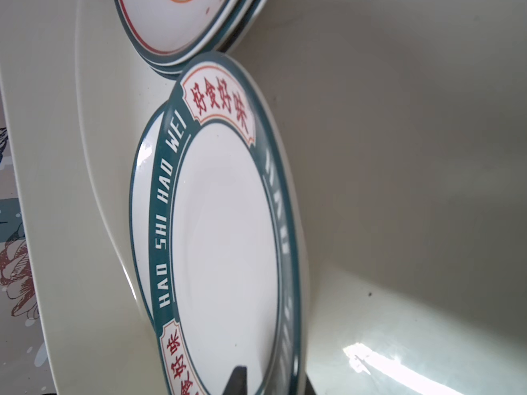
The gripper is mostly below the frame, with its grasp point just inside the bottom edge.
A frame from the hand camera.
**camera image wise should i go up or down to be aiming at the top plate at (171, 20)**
up

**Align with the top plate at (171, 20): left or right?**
left

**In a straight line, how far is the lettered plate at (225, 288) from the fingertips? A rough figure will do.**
6 cm

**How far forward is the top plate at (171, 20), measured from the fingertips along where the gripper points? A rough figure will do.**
13 cm

